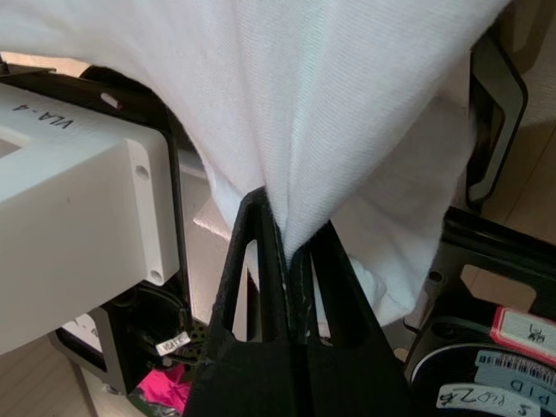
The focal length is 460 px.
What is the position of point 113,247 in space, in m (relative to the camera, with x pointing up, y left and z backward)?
(-0.028, 0.119, -0.321)

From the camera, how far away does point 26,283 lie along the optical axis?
0.870ft

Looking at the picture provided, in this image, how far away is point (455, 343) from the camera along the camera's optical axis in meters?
0.218

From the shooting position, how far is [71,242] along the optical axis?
28.5 centimetres

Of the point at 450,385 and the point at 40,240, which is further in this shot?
the point at 40,240

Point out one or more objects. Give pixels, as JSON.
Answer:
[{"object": "T-shirt", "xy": [280, 66]}]

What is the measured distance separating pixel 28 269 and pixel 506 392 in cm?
25.7

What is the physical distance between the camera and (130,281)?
13.77 inches

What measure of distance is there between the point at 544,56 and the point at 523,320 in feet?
2.040

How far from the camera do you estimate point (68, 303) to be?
0.300 metres

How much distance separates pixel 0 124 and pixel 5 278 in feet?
0.403

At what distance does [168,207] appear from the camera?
1.072 feet

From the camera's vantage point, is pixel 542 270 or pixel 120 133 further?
pixel 120 133

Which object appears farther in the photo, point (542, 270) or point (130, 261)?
point (130, 261)

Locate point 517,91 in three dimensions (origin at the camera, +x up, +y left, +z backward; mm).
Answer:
(126, -257, -518)

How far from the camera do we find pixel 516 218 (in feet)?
2.769

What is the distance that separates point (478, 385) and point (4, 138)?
1.065ft

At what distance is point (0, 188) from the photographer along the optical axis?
244 millimetres
